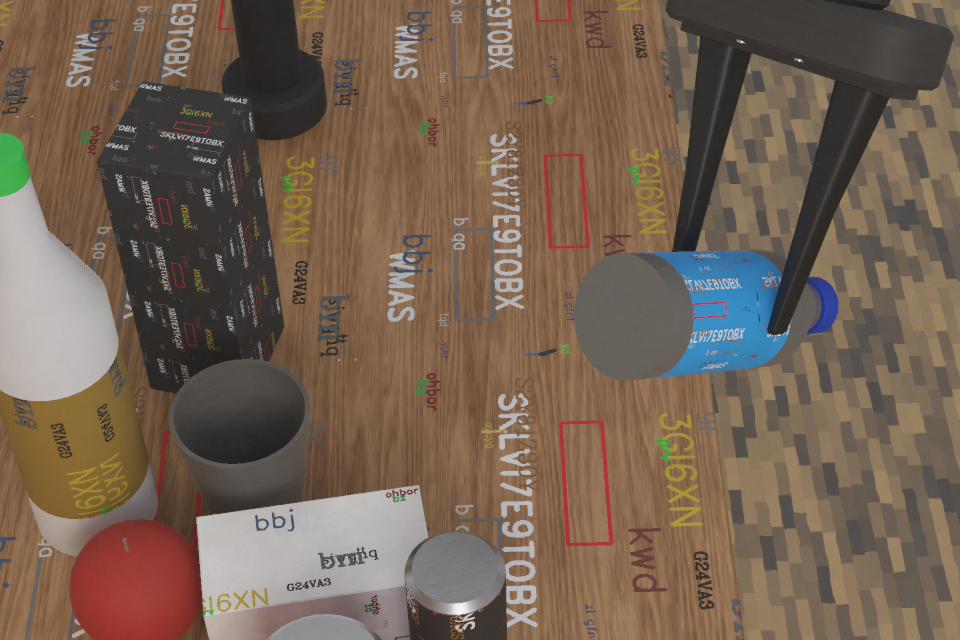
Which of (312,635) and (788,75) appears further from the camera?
(788,75)

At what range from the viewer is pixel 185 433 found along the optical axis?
109.3 centimetres

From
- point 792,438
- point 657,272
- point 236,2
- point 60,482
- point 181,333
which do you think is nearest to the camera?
point 657,272

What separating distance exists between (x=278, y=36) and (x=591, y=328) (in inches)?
21.64

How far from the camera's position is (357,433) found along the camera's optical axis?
1177 mm

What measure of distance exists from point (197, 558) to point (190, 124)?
0.256 m

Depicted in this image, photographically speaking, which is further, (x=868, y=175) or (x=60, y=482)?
(x=868, y=175)

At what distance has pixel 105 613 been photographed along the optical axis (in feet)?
3.350

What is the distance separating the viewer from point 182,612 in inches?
40.75

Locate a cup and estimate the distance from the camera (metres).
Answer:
[243,431], 1.136 metres

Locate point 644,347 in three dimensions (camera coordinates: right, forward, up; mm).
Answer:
(75, 828, -13)

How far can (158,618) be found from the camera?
102.5 cm

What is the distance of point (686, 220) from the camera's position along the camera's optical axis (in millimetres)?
900

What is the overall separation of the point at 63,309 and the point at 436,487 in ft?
0.932

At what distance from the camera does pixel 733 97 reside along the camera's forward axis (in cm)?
88.8

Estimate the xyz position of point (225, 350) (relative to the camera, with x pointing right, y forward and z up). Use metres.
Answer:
(-0.162, 1.155, -0.019)

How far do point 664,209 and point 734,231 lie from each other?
3.337 feet

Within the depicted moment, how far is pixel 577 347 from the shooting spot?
48.18 inches
